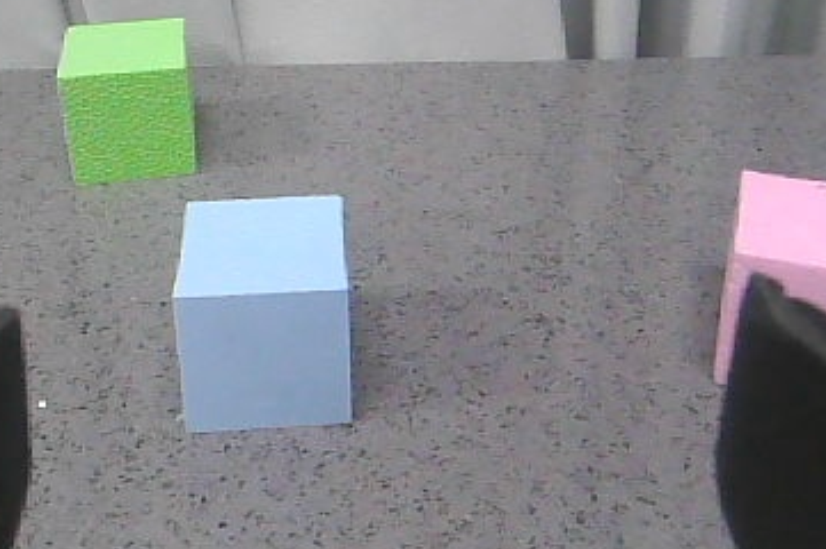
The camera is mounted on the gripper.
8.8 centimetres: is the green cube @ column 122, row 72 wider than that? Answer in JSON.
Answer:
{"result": false}
